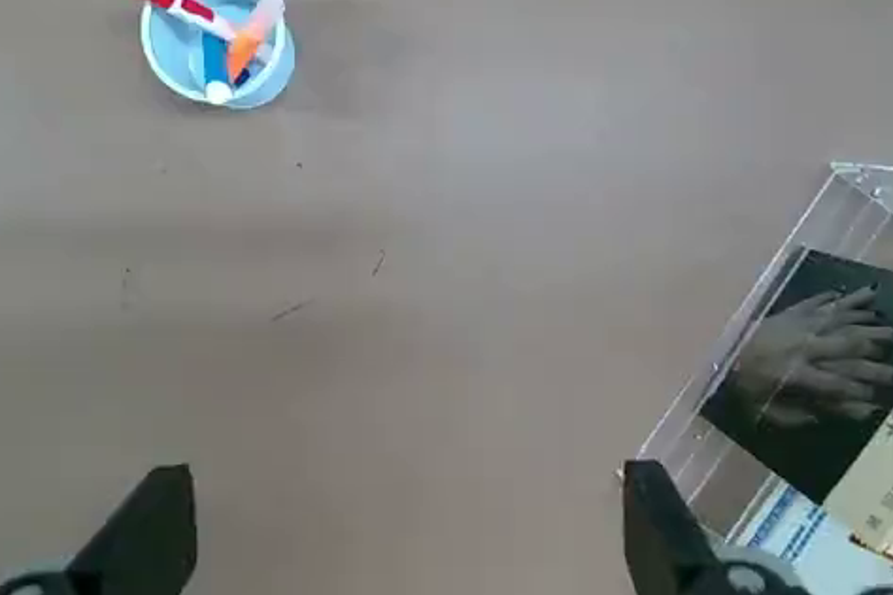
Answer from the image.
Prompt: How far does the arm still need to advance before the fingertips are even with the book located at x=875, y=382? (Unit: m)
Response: 0.306 m from the fingertips.

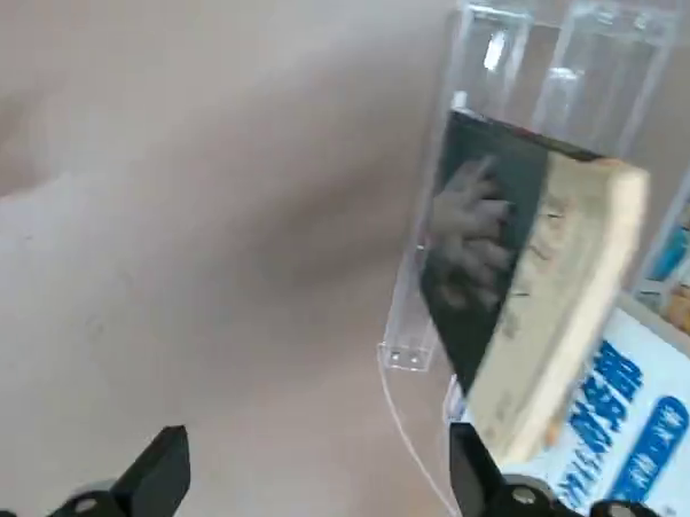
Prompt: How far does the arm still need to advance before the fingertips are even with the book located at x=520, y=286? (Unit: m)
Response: 0.084 m from the fingertips.

